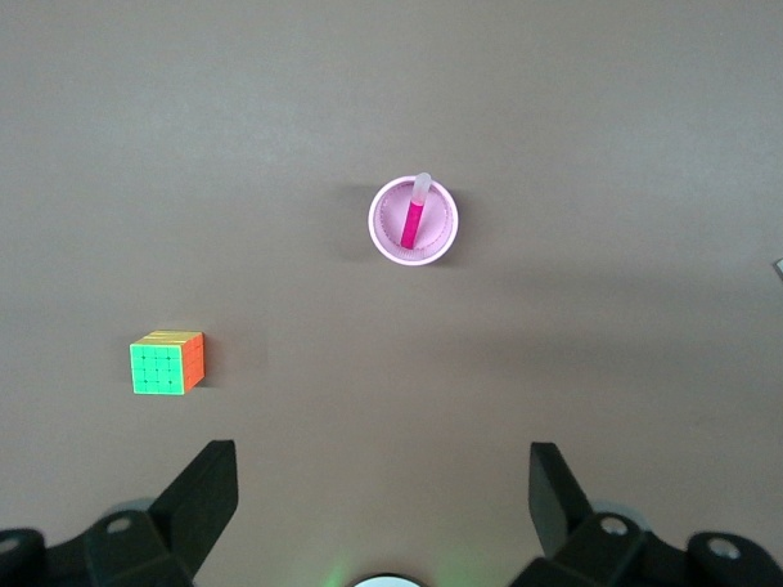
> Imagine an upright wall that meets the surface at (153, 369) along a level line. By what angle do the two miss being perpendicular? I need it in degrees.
1°
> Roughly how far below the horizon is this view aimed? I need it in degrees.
78°
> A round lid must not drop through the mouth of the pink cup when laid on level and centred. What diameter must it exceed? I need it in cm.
8.2 centimeters
